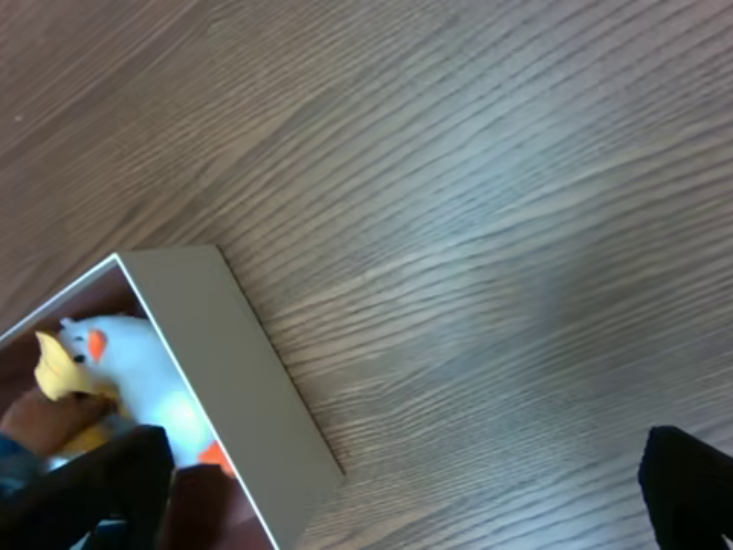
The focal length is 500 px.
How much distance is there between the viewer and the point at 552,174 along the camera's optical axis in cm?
28.7

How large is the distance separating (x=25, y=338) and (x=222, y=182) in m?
0.16

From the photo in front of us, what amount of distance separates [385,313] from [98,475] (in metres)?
0.26

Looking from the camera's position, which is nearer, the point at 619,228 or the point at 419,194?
the point at 619,228

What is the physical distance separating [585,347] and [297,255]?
197 millimetres

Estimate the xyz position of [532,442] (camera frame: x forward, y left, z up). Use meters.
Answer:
(0.308, -0.106, -0.106)

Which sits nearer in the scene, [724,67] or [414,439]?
[724,67]

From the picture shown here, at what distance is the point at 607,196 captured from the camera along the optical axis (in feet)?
0.92

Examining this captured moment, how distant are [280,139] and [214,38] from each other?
0.284ft

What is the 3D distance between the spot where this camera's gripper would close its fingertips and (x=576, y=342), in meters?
0.23

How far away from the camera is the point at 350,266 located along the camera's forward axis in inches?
13.20

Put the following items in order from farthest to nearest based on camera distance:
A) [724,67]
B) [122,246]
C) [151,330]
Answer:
[122,246] > [151,330] > [724,67]

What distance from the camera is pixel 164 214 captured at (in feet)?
1.24

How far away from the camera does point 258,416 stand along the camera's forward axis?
319 mm

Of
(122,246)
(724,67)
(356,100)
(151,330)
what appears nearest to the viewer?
(724,67)

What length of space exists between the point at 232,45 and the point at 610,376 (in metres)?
0.33

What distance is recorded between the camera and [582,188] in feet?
0.93

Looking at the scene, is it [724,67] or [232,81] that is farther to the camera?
[232,81]

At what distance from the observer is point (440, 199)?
1.019 feet

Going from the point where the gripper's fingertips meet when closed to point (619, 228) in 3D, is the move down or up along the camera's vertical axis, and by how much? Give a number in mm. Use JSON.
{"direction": "up", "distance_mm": 62}

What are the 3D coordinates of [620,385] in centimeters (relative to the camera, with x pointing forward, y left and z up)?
(28.7, -15.3, -6.7)

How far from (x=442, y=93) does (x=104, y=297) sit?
0.820ft

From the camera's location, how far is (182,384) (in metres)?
0.32

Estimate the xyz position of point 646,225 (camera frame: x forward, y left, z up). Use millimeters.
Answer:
(273, -161, 29)

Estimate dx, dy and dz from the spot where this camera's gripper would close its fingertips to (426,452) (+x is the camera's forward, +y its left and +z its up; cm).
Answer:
(23.7, -3.5, -8.5)

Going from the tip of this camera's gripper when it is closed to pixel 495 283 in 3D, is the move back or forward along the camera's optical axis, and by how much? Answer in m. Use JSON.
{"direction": "forward", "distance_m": 0.210}

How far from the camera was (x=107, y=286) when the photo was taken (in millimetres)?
313
